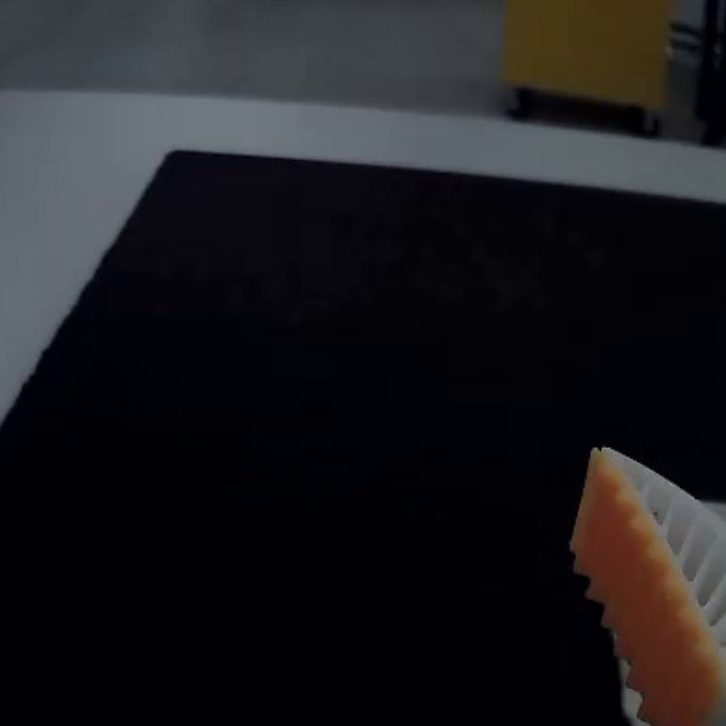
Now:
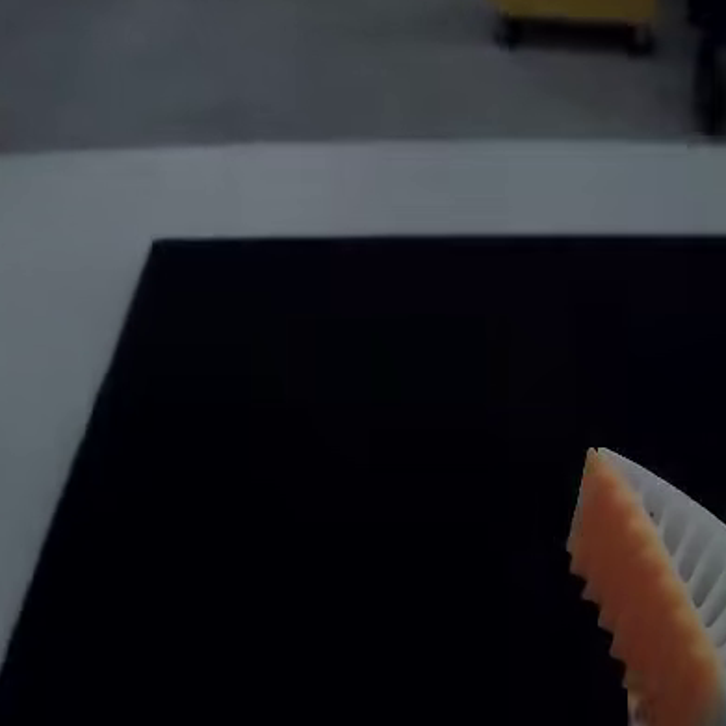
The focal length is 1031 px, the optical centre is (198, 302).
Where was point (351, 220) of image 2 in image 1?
[355, 145]
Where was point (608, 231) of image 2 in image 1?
[592, 177]
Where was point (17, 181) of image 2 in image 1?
[46, 96]
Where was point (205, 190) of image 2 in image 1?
[221, 114]
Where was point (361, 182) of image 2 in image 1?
[366, 123]
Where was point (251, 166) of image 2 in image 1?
[265, 104]
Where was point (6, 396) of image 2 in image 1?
[22, 228]
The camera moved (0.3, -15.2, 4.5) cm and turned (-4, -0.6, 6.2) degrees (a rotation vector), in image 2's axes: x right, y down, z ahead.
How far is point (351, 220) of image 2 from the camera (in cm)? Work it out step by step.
Match in image 1: (355, 145)
Lens distortion: small
With the camera's turn undone = (355, 145) rotated by (4, 0.6, -6.2) degrees = (346, 53)
Disparity in y = 53 - 220 = -167 px
Pixels from centre = 53 - 302 = -249 px
Depth = (focal length * move down - pixels from centre * move ahead) / disparity = (1031 * (-15.2) - (-249) * 4.5) / (-167) = (-15671.2 - (-1120.5)) / (-167) = -14550.7 / (-167) = 87.1 cm
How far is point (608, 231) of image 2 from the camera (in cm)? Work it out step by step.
Match in image 1: (592, 177)
Lens distortion: too large to triangulate
Depth by eye ~ 81.2 cm
